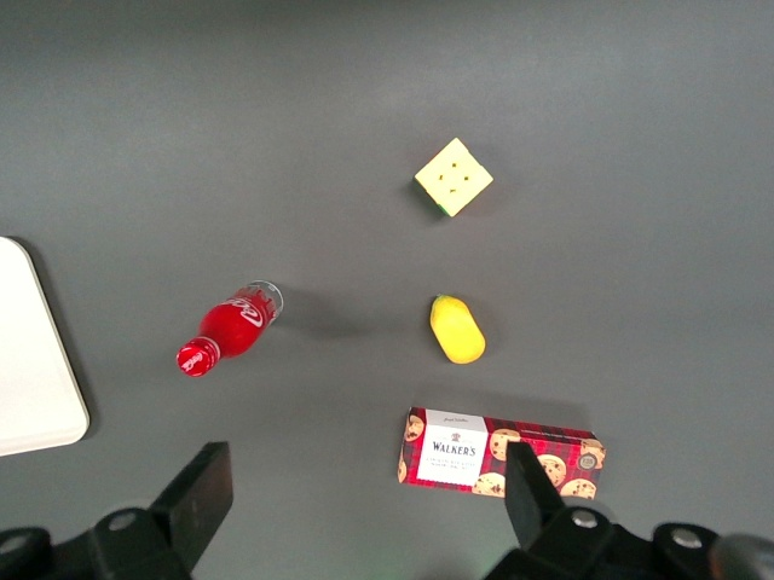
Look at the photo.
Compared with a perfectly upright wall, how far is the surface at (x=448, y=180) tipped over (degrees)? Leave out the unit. 83
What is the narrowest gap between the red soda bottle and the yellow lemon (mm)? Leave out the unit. 166
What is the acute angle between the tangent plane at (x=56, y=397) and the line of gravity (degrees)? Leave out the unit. 89
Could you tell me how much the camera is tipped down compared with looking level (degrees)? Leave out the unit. 77
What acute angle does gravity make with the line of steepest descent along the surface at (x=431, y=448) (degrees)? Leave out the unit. 87
